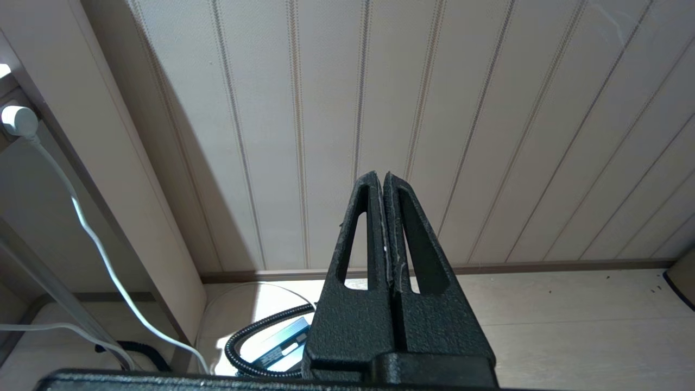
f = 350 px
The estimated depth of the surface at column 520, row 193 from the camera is 31.1 inches.
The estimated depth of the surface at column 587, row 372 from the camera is 29.2 inches.
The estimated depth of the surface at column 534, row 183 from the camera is 30.2 inches.
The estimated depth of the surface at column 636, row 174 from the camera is 28.6 inches.
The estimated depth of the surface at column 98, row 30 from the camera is 22.7 inches.
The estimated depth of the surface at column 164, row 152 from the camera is 29.7 inches.
